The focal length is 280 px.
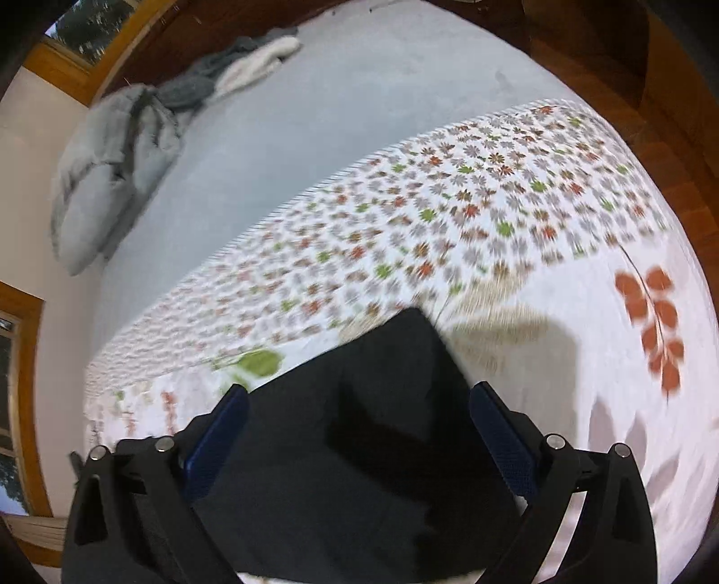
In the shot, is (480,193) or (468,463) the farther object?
(480,193)

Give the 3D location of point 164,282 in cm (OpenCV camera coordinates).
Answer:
(-37.4, -4.3, 43.6)

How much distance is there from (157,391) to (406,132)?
53.7 centimetres

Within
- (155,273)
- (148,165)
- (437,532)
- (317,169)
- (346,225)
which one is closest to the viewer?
(437,532)

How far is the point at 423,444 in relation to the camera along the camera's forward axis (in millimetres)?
163

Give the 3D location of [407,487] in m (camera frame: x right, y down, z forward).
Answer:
(0.033, 0.124, 0.158)

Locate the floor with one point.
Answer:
(674, 148)

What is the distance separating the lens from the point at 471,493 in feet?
0.45

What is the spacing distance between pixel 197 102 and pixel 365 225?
40.09 inches

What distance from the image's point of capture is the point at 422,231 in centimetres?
20.9

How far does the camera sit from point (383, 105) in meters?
0.29

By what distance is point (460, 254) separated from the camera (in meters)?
0.19

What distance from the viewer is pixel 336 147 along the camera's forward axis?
296 mm

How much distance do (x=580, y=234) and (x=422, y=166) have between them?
0.495 feet

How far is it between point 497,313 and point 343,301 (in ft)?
0.39

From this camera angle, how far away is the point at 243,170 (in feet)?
1.30

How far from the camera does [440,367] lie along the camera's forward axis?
0.17 meters

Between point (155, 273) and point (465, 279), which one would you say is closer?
point (465, 279)
